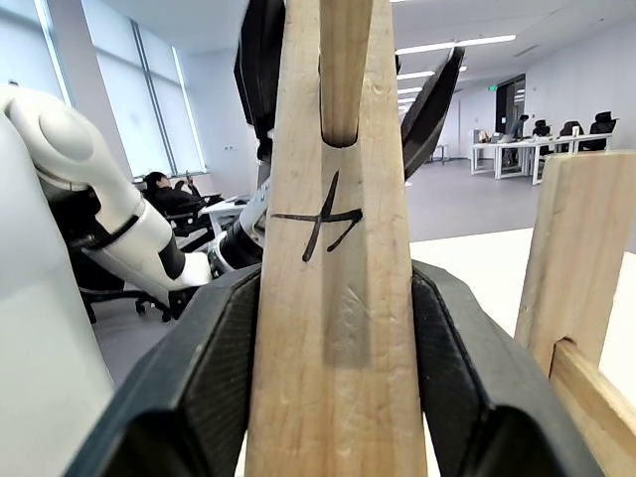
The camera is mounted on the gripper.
(1) Who's farther from the camera here, the surface at (x=30, y=136) or the surface at (x=340, y=301)?
Solution: The surface at (x=30, y=136) is farther.
(2) I'd like the distance from the camera to the wooden leg near (x=332, y=328).
Solution: Around 8.0 cm.
(3) What's the 3D distance the surface at (x=344, y=425) to the wooden leg near (x=332, y=328)?
Solution: Looks like 2.3 cm.
(4) Camera-to-surface at (x=267, y=313) range?
Solution: Depth: 8.2 cm.
(5) Can you tell me which is farther away, the surface at (x=344, y=425) or the surface at (x=74, y=191)?
Solution: The surface at (x=74, y=191).
